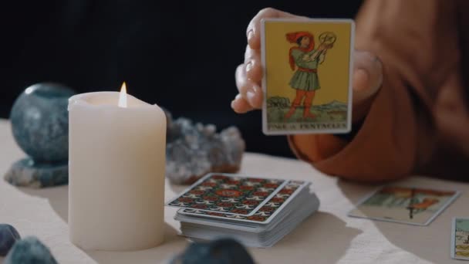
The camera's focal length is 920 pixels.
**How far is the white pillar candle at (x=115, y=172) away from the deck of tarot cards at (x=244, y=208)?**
11 cm

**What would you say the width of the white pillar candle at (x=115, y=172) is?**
7 cm

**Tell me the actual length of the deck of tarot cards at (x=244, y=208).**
12 cm

